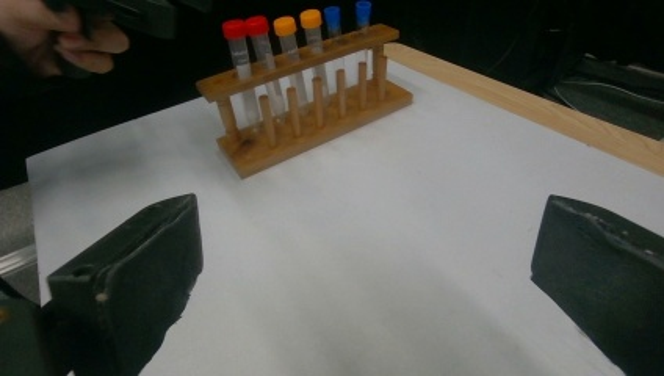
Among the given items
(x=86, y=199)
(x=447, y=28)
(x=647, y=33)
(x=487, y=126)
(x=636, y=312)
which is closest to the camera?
(x=636, y=312)

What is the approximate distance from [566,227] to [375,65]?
384 millimetres

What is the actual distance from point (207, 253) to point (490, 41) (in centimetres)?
147.6

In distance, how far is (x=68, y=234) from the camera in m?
0.31

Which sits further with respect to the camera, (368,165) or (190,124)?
(190,124)

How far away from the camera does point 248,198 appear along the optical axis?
334mm

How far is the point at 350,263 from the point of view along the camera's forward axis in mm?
272

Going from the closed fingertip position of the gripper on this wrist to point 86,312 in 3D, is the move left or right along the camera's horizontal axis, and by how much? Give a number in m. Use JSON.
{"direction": "left", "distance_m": 0.048}

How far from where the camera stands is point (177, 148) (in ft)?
1.32

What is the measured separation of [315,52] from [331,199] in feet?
0.54

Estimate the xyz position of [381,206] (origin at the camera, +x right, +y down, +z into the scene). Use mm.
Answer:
(46, 17, 316)

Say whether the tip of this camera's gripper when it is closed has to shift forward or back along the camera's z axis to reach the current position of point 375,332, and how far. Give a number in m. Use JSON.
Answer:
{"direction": "forward", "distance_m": 0.118}

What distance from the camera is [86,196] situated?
1.148ft

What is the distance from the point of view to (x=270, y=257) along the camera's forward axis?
0.921 ft

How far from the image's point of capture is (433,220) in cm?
29.9

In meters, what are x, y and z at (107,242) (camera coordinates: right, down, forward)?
(-0.042, 0.010, 0.064)

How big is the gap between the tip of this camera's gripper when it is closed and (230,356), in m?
0.17

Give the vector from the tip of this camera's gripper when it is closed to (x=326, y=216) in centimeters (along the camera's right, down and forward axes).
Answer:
(-1.3, 2.0, 19.8)

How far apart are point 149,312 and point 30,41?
13.11 inches

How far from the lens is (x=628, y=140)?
393 millimetres

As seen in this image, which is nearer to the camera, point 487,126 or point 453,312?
point 453,312

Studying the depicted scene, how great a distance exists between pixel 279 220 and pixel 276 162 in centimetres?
8.1

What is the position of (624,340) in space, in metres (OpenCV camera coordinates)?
(0.054, 0.028, 0.063)

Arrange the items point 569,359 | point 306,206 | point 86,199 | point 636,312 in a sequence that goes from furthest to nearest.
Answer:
point 86,199
point 306,206
point 569,359
point 636,312

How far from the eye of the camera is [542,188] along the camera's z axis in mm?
318

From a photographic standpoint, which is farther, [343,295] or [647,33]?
[647,33]
